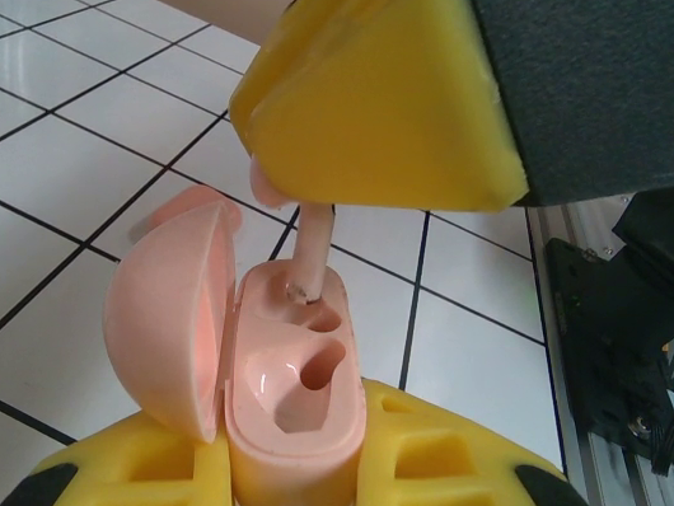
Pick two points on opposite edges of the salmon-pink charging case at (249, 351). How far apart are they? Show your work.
Actual span ≈ 4.2 cm
Edge pixels: (140, 242), (356, 458)
Apparent span = √((356 − 140)² + (458 − 242)²) = 305 px
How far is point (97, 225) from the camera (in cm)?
30.6
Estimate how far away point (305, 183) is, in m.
0.079
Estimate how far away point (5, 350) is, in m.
0.231
